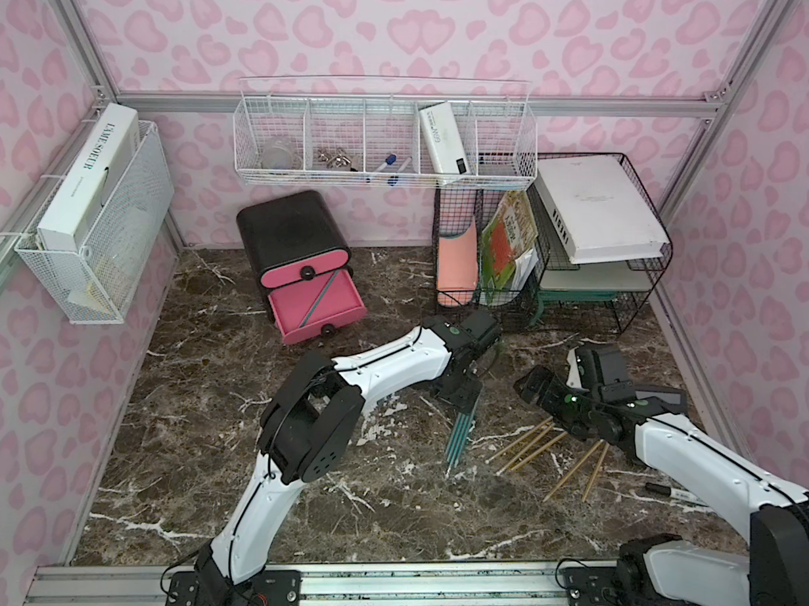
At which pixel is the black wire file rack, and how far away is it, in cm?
(491, 255), 111.0 cm
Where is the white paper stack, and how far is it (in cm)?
(603, 215), 93.7 cm
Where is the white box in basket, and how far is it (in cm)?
(446, 146), 93.5 cm
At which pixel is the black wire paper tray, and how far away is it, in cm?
(629, 282), 92.3 cm
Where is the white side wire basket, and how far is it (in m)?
(98, 283), 0.738 m
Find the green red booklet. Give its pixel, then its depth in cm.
(510, 241), 103.4 cm
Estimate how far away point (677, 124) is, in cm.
103.2
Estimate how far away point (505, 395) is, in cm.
97.1
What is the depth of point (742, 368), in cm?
97.0
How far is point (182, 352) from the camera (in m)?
1.041
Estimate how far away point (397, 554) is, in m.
0.794
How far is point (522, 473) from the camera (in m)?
0.875
